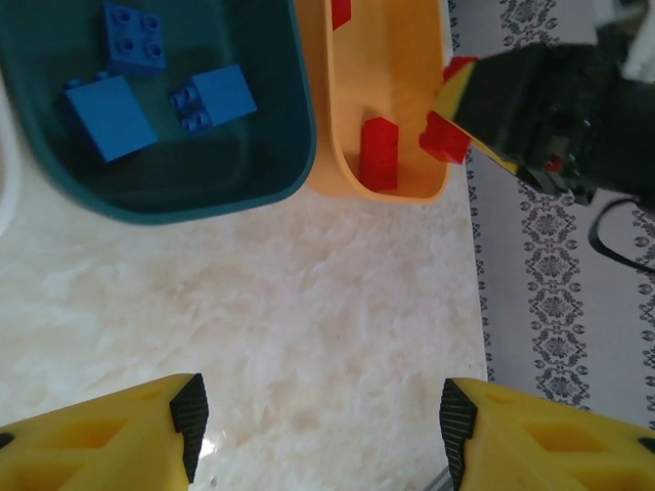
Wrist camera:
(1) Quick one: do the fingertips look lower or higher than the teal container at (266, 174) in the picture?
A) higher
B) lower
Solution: B
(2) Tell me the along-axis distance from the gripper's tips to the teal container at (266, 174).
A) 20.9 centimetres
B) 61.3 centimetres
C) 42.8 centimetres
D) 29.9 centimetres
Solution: A
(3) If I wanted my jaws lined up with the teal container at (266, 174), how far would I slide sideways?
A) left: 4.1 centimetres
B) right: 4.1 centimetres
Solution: A
